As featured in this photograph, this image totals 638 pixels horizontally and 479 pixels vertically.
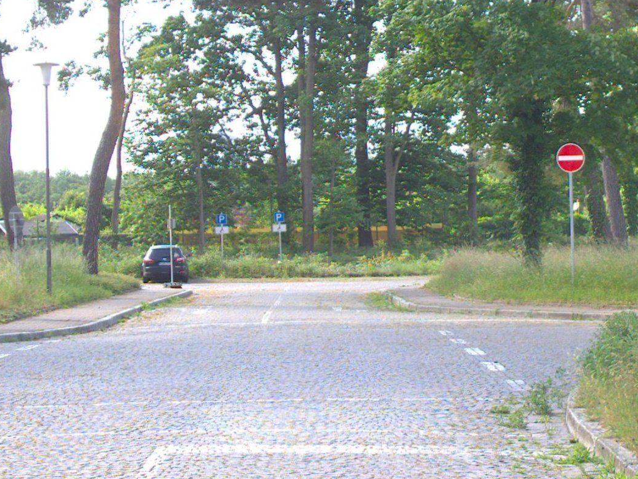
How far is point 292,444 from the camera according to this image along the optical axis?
605 inches

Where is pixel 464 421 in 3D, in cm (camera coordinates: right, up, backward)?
(120, -149, -1727)

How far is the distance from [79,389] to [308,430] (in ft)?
16.7

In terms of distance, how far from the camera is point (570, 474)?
13.9m

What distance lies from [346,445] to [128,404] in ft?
14.8

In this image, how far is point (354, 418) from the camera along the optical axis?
17.4 meters

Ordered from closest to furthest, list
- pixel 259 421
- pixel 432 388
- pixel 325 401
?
pixel 259 421 < pixel 325 401 < pixel 432 388

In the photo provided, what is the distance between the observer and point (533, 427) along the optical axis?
55.1 ft

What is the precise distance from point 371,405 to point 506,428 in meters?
2.14

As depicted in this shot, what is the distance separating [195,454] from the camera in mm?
14563

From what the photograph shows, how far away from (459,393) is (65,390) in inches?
161

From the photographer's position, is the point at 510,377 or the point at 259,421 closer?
the point at 259,421

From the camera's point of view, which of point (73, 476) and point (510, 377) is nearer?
point (73, 476)

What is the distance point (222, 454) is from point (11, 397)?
6.20 metres

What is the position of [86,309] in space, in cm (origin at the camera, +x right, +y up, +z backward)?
(-490, -146, -4410)

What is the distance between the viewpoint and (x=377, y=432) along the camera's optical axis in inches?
644

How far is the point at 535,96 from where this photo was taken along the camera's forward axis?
1783 inches

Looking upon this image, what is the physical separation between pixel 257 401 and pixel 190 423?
87.4 inches

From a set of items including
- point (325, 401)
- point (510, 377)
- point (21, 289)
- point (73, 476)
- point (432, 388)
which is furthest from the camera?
point (21, 289)

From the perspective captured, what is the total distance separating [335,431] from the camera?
16.2 meters

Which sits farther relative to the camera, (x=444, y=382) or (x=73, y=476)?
(x=444, y=382)

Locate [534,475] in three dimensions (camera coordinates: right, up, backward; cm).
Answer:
(140, -152, -1363)

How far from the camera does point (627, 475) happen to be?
1366 centimetres
